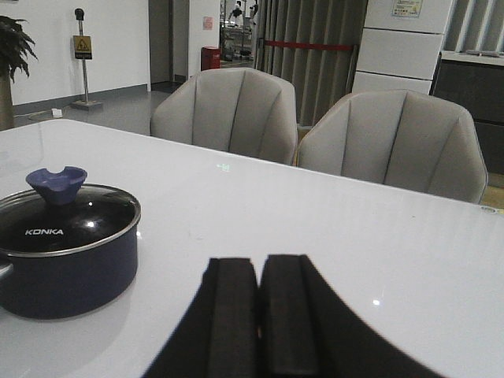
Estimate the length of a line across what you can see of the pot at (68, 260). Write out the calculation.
Actual size: about 16.6 cm
Edges: (70, 167), (70, 316)
Apparent size = 316 - 167 = 149 px
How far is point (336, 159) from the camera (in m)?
1.16
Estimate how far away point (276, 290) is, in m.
0.10
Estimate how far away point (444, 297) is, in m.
0.52
